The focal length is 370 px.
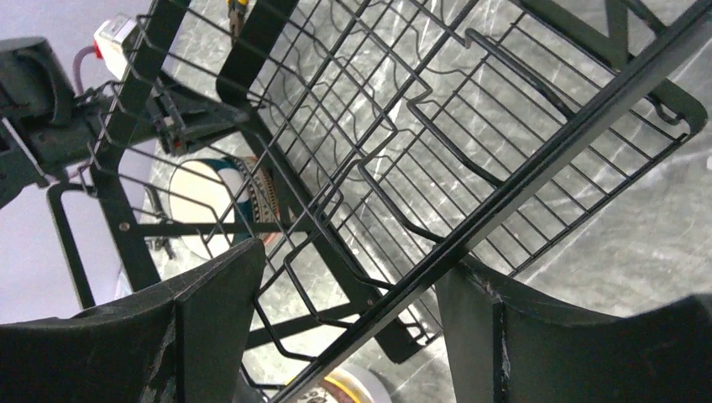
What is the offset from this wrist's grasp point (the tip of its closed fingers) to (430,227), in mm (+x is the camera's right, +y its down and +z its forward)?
(74, 10, 221)

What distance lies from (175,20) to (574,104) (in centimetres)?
31.5

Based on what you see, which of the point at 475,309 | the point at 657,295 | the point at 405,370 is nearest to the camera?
the point at 475,309

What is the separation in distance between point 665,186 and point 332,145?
1.059 ft

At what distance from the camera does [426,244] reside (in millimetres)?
370

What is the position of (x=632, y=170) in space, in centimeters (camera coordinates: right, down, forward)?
(20.6, -2.2, 27.5)

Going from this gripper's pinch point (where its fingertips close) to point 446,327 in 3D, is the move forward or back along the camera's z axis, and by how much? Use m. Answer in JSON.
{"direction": "back", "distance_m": 0.026}

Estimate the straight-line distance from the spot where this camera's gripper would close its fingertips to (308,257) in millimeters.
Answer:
328

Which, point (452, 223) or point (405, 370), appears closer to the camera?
point (452, 223)

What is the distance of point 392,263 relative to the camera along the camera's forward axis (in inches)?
15.53

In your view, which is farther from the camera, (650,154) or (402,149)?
(402,149)

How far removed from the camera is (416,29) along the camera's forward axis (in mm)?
383

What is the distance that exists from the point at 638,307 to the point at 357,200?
10.83 inches

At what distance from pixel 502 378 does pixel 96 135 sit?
1.406 feet

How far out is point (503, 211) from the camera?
9.8 centimetres

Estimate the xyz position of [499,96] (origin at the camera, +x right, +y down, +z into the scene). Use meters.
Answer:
(0.125, -0.095, 0.333)

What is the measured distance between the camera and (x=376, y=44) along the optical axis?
16.22 inches

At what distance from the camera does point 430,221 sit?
1.215 ft

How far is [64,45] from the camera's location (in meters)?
0.564

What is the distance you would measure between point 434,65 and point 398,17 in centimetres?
7.7

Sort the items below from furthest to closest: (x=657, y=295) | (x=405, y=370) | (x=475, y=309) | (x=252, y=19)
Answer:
(x=252, y=19)
(x=405, y=370)
(x=657, y=295)
(x=475, y=309)

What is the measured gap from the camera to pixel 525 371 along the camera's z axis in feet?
0.211

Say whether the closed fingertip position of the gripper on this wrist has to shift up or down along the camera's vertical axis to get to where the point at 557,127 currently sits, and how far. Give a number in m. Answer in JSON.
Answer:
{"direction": "up", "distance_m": 0.080}

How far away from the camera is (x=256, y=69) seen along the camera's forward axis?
49.5 centimetres

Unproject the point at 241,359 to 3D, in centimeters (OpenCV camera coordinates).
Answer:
(-4.0, 5.3, 12.1)

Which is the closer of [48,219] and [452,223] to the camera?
[452,223]
